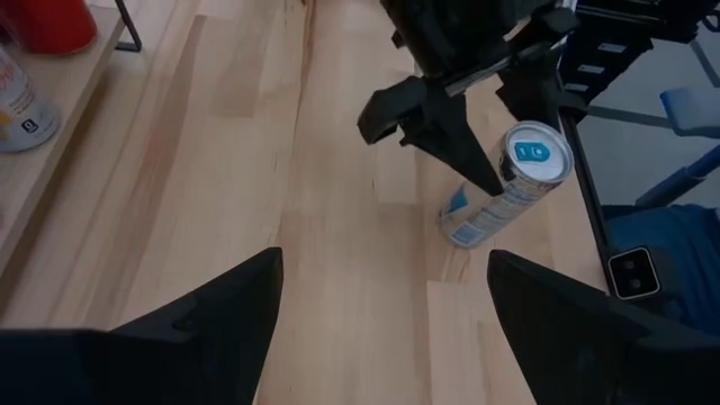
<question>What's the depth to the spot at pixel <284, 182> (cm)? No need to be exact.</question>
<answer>Roughly 36 centimeters.</answer>
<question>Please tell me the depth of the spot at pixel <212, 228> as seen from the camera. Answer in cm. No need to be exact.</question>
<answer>Roughly 33 centimeters.</answer>
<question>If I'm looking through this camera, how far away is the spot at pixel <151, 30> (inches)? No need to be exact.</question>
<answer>Roughly 17 inches.</answer>
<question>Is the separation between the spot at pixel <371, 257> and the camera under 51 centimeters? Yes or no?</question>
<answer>Yes.</answer>
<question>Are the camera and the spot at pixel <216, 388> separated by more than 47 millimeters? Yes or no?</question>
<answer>Yes.</answer>
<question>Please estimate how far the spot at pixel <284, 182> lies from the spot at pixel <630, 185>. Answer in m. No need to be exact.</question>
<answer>Roughly 1.54 meters.</answer>
